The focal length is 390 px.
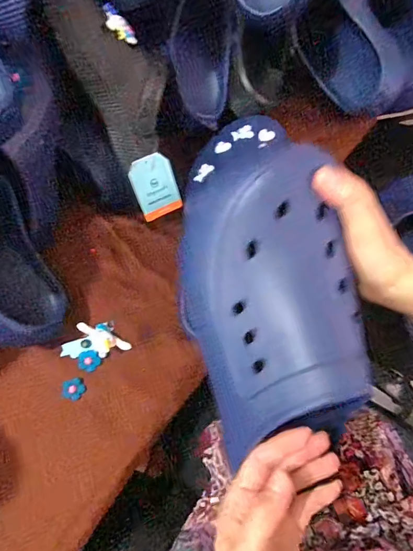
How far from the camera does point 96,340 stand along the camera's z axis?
460mm

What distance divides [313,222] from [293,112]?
399mm

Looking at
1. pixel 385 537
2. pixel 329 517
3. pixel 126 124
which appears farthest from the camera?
pixel 126 124

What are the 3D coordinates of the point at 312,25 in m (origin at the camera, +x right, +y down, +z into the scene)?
(0.147, -0.346, 0.546)

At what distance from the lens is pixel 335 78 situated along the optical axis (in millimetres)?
565

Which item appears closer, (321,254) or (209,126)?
(321,254)

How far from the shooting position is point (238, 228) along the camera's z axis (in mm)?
278

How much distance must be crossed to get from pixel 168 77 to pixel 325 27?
24.3cm

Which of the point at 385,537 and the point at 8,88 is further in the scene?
the point at 8,88

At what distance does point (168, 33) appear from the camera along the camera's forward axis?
456 millimetres

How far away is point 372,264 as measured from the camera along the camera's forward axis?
284 millimetres

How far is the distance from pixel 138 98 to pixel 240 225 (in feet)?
0.830

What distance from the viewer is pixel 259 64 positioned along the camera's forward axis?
58.0cm

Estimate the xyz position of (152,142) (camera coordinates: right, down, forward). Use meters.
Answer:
(-0.063, -0.155, 0.463)

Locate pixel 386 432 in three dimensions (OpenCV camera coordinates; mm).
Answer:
(218, 190, 479)

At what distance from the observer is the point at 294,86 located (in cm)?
58.8

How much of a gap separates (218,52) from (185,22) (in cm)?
6.0

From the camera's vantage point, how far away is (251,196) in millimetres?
274

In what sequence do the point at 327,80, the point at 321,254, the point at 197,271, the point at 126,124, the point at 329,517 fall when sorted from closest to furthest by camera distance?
the point at 321,254 < the point at 197,271 < the point at 329,517 < the point at 126,124 < the point at 327,80

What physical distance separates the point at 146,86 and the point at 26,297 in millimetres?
273

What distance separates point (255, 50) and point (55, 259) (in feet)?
1.337

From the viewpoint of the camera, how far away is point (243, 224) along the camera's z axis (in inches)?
10.87

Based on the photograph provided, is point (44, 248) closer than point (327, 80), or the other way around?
point (44, 248)
